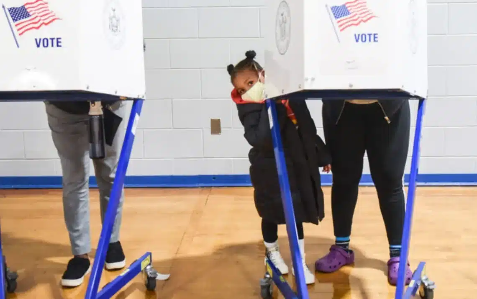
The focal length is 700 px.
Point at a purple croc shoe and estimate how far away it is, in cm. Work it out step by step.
Location: (334, 260)
Opposite edges: (314, 268), (354, 252)
Span in pixels = √((354 - 314)² + (268 - 252)²) = 43 px
Real span ≈ 22.2 cm
Depth = focal length · real span / span in pixels = 700 · 22.2 / 43 = 361.4 cm
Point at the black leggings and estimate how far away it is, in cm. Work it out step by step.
Location: (380, 159)
Opposite edges: (368, 105), (390, 244)
Span in pixels = √((390 - 368)² + (244 - 105)²) = 141 px
Real span ≈ 69.7 cm
Depth = focal length · real span / span in pixels = 700 · 69.7 / 141 = 346.0 cm
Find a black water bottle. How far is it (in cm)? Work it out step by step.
Location: (96, 131)
Opposite edges: (95, 101), (98, 158)
Span in pixels = √((98 - 95)² + (158 - 101)²) = 57 px
Real span ≈ 25.7 cm
Depth = focal length · real span / span in pixels = 700 · 25.7 / 57 = 315.6 cm
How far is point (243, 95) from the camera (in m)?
3.350
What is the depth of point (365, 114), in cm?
339.7
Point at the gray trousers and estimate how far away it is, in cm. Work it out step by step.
Location: (79, 173)
Opposite edges: (78, 115), (89, 251)
Span in pixels = √((89 - 78)² + (251 - 115)²) = 136 px
Real span ≈ 69.7 cm
Depth = focal length · real span / span in pixels = 700 · 69.7 / 136 = 358.8 cm
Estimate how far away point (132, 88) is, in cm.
308.6
